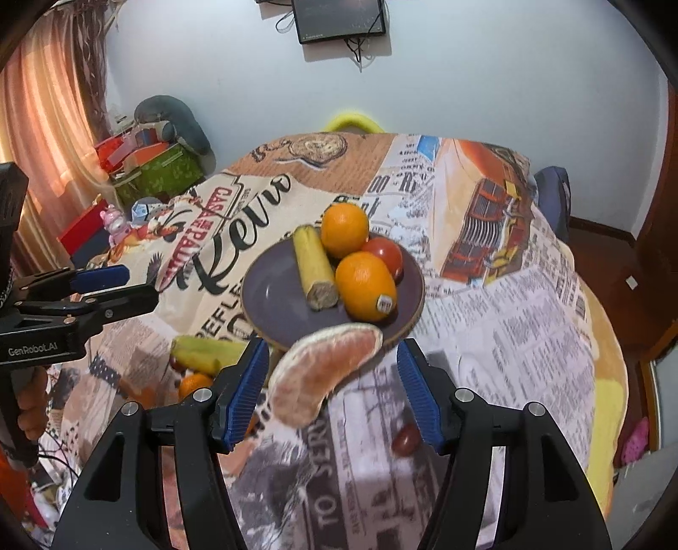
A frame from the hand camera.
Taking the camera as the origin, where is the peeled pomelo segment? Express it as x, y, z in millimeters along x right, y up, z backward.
(-4, -56, -189)
